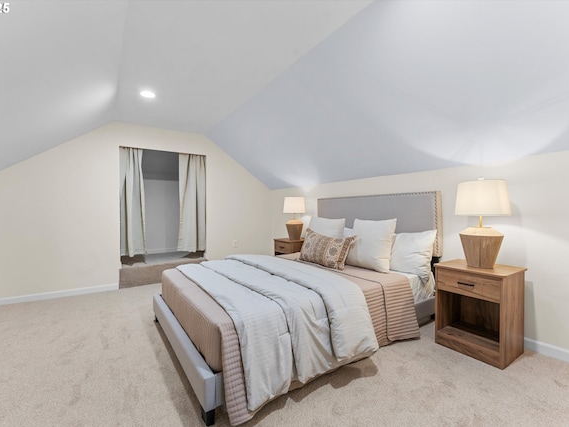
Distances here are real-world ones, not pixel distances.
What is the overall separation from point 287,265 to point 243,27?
1.96m

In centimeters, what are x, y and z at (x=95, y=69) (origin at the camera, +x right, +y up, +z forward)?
(-152, 116, 223)

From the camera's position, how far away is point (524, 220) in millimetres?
2233

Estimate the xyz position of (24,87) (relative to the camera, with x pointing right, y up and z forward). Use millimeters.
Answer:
(-1781, 862, 1897)

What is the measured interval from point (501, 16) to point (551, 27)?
0.83ft

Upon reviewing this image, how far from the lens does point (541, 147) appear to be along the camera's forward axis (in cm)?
209

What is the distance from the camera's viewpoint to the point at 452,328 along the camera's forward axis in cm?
241

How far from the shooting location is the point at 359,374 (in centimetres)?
188

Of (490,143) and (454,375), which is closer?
(454,375)

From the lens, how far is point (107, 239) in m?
3.87

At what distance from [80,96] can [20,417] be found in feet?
8.06

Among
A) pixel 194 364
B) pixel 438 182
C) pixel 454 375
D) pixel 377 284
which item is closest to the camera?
pixel 194 364

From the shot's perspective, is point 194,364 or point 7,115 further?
point 7,115

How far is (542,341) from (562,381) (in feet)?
1.35

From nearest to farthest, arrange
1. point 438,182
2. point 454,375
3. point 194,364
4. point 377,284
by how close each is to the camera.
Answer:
point 194,364, point 454,375, point 377,284, point 438,182

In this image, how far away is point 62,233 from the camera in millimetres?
3568

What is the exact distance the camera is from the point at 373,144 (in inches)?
118

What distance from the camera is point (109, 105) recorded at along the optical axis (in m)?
3.20

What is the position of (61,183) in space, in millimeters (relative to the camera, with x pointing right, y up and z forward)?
(-2867, 385, 3560)

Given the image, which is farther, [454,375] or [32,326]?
[32,326]

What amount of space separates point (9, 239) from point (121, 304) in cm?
153

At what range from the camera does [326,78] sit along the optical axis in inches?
98.2

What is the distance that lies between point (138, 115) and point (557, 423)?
15.4ft
